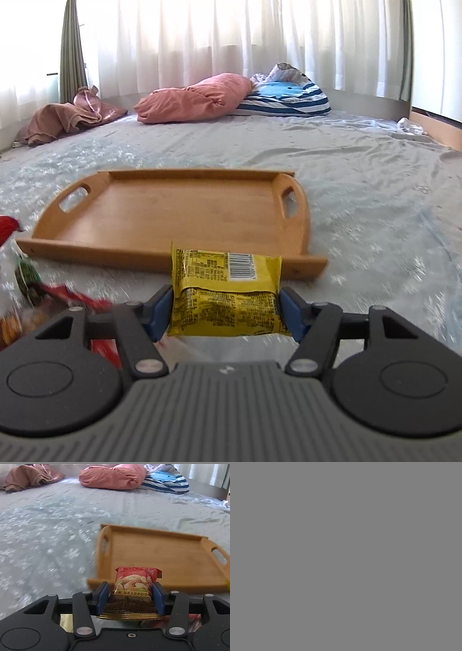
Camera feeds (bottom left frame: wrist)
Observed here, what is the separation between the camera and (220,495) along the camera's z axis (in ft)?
4.963

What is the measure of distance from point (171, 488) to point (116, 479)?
52.0 cm

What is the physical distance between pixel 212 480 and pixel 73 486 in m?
1.541

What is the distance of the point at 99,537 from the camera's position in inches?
15.01

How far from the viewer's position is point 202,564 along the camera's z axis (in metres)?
0.379

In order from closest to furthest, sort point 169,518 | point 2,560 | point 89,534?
point 2,560 → point 89,534 → point 169,518

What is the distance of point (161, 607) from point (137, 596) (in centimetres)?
4.1

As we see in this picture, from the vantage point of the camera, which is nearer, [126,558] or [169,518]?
[126,558]

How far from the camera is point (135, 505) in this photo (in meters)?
0.779

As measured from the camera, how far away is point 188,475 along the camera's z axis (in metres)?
1.439

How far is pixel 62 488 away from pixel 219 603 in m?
1.167

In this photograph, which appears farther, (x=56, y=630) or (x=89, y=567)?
(x=89, y=567)

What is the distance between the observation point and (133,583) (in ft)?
0.491

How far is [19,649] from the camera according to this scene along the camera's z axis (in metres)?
0.046

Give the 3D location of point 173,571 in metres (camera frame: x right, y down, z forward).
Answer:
(0.137, 0.033, 0.352)

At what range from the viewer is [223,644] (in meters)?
0.043

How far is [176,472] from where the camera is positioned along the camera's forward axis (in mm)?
1238

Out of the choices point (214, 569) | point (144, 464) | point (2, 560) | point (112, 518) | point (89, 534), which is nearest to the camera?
point (2, 560)

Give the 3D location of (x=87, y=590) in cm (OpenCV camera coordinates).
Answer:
(-5.0, 6.0, 28.2)

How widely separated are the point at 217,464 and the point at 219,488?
11.95 inches

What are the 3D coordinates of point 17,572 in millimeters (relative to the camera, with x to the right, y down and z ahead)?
(-214, 36, 297)

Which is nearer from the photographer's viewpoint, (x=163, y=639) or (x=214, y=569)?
(x=163, y=639)

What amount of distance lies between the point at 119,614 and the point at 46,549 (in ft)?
0.983
